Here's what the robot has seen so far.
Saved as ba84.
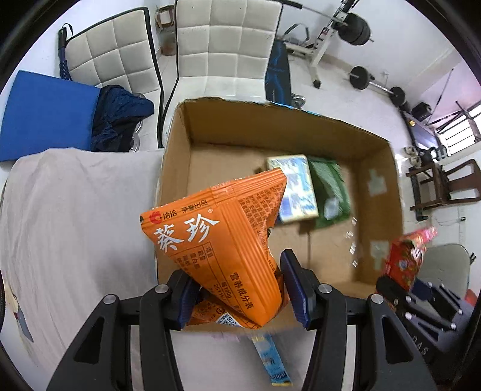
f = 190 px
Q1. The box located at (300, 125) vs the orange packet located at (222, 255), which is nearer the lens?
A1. orange packet

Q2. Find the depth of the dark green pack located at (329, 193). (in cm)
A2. 25.5

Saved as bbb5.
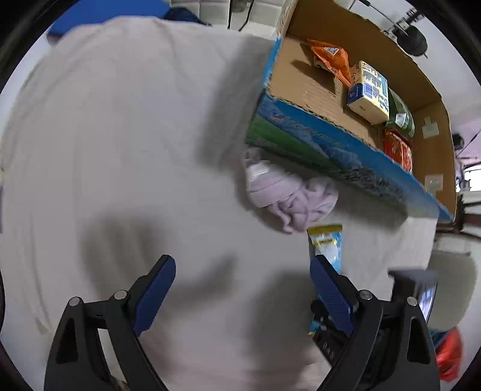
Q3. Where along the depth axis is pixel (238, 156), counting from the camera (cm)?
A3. 18.4

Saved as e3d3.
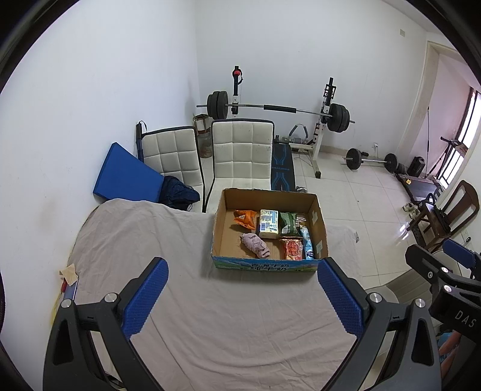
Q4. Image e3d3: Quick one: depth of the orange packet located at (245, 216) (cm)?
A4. 61.5

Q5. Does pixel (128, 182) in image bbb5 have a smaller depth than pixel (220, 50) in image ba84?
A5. Yes.

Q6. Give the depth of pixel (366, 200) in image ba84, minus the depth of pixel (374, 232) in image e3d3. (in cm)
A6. -115.6

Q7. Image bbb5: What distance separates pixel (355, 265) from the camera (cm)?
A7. 20.0

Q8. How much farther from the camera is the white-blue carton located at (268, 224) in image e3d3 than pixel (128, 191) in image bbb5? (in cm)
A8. 43.9

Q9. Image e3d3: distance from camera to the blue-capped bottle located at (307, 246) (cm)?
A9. 56.8

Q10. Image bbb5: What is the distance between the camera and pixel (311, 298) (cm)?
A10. 19.3

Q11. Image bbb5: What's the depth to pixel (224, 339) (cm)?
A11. 17.8

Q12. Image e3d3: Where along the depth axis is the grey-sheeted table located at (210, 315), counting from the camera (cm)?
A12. 45.0

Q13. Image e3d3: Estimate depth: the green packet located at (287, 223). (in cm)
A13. 60.0

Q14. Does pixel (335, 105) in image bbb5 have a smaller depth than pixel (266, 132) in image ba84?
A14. Yes.

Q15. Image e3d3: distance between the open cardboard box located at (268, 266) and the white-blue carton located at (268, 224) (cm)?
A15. 15.4

